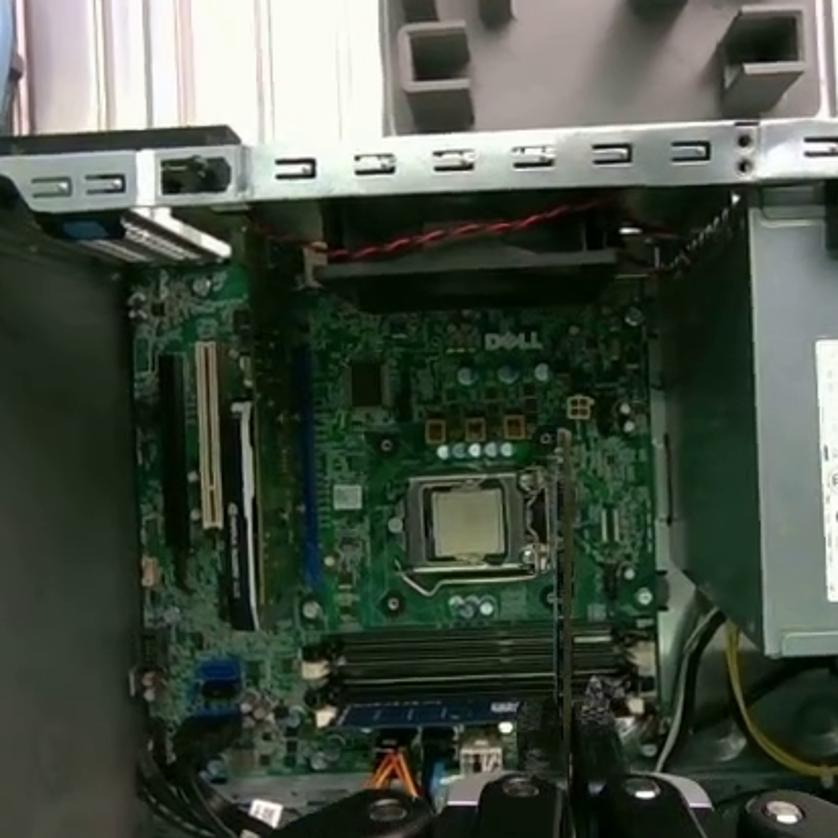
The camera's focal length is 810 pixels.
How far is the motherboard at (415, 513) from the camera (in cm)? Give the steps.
Physical span ≈ 24.2 cm
Edge pixels: (141, 516), (654, 511)
Span in the image = √((654 − 141)² + (516 − 511)²) = 513 px
Distance from the camera = focal length × physical span ÷ span in the image = 810 × 24.2 ÷ 513 = 38.2 cm
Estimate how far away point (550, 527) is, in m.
0.376
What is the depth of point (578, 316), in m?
0.381
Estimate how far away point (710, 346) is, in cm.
29.2
